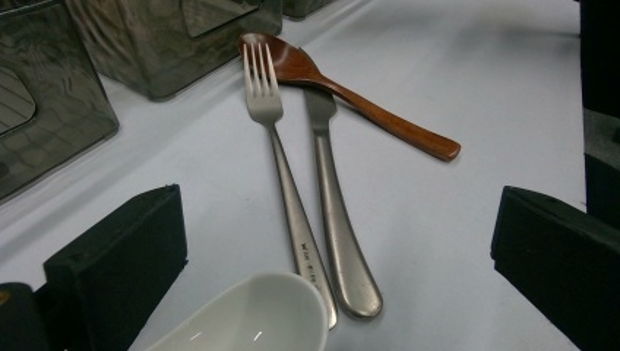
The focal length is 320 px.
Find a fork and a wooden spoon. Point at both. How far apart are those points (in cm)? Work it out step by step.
Fork: pixel (263, 100), depth ≈ 22.1 cm
Wooden spoon: pixel (296, 69), depth ≈ 23.8 cm
Difference across the image ≈ 3.5 cm
Depth difference = 23.8 - 22.1 = 1.7 cm
Total distance = √(difference across the image² + depth difference²) = √(3.5² + 1.7²) = 3.9 cm
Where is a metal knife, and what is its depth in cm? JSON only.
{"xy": [358, 294], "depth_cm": 13.6}
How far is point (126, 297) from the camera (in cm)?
6.2
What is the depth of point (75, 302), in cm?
5.2
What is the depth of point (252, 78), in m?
0.23
